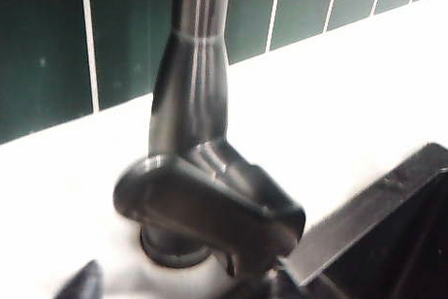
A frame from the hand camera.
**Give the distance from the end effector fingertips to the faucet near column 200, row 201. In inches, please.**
1.9

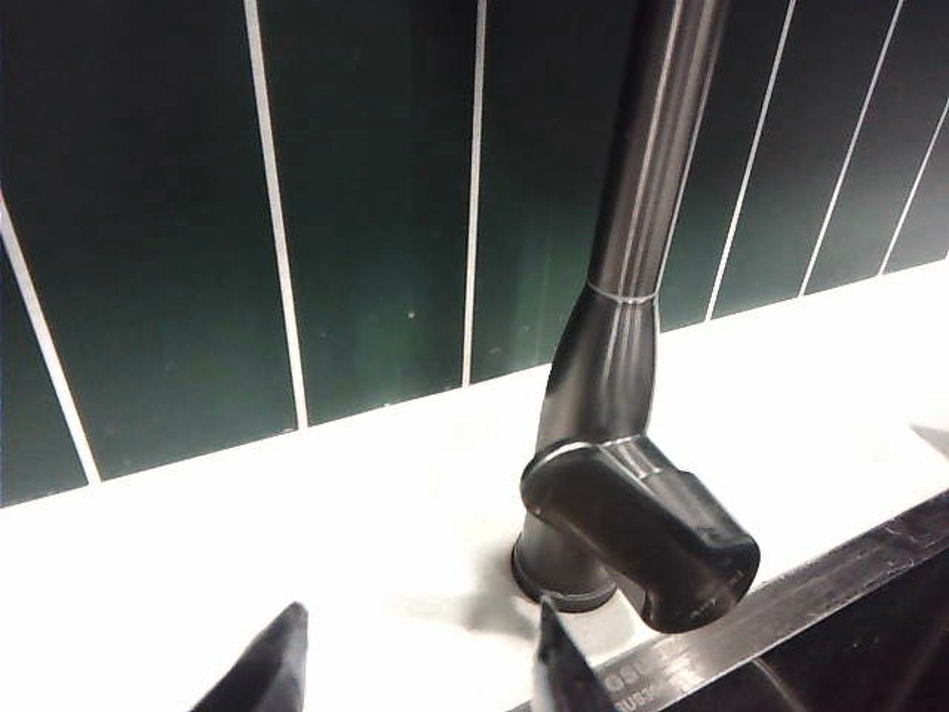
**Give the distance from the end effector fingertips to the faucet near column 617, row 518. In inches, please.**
3.4

